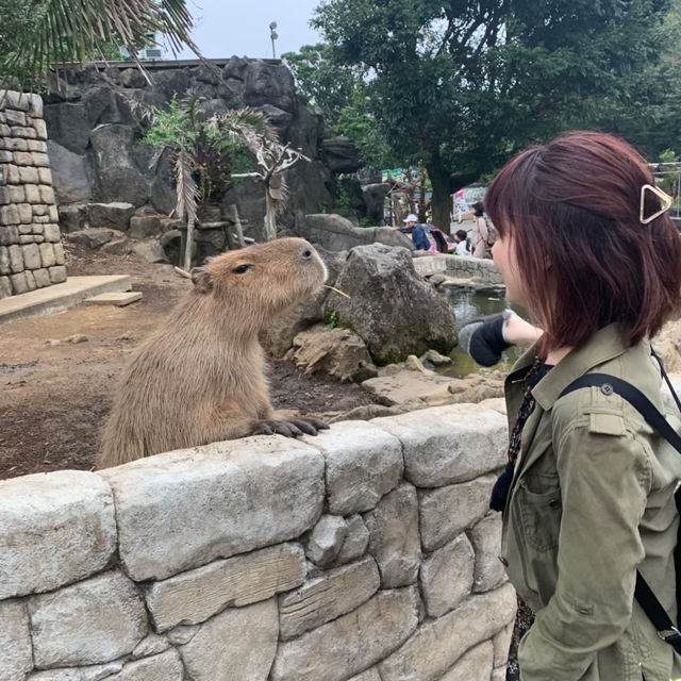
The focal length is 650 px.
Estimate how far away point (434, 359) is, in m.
5.59
